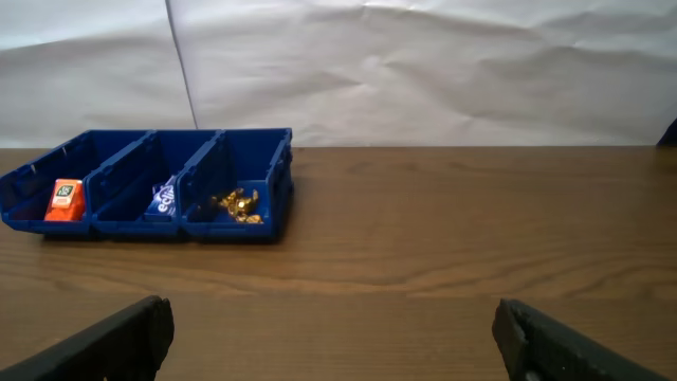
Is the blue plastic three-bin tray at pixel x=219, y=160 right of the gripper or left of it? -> left
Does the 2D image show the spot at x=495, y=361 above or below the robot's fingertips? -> below
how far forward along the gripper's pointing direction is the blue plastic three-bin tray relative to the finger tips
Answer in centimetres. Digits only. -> 33.6
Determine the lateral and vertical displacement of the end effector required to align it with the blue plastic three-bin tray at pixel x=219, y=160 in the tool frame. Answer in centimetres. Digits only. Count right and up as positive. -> (-15.7, -9.9)
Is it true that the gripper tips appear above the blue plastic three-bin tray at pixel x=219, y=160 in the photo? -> no
